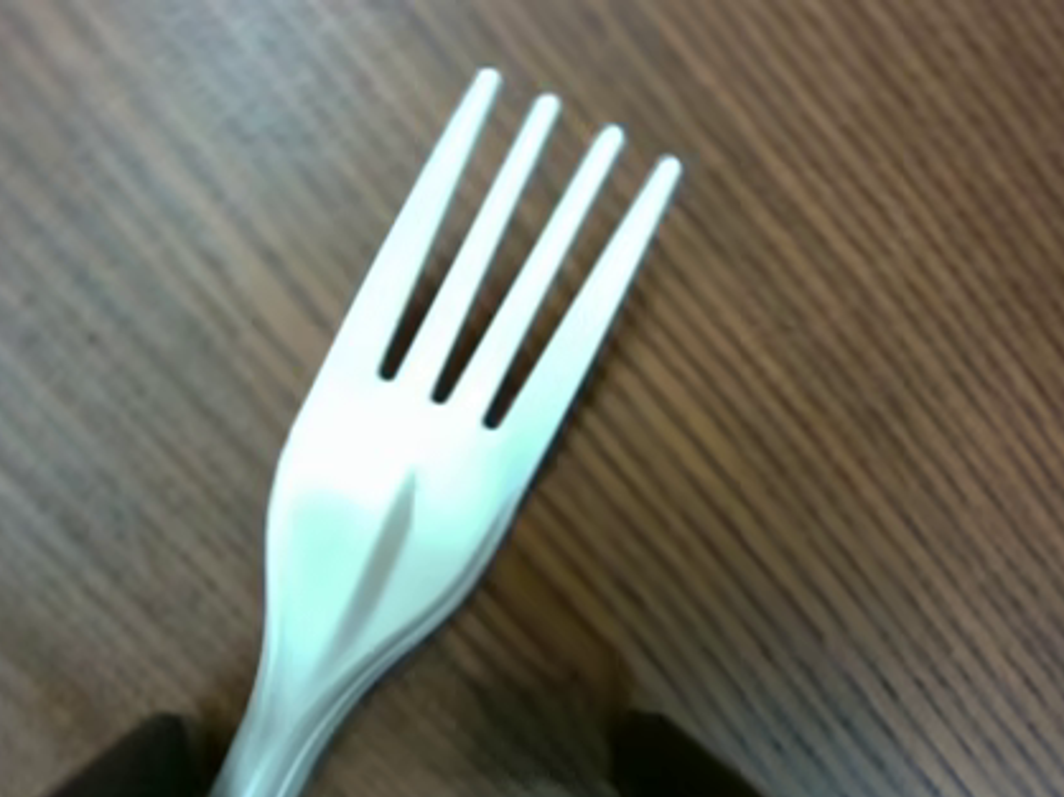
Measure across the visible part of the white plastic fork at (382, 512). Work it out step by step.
Real size ~ 2.6 cm
Edge pixels: (282, 462), (484, 563)
Size in the image = sqrt((484 - 282)**2 + (563 - 462)**2) = 226 px
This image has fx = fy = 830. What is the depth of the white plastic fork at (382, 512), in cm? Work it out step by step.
Distance from the camera = focal length * real size / size in the image = 830 * 2.6 / 226 = 9.5 cm
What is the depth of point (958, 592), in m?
0.098
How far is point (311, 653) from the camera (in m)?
0.095
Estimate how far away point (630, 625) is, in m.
0.099
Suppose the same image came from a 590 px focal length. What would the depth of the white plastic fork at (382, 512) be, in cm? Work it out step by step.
Distance from the camera = focal length * real size / size in the image = 590 * 2.6 / 226 = 6.8 cm
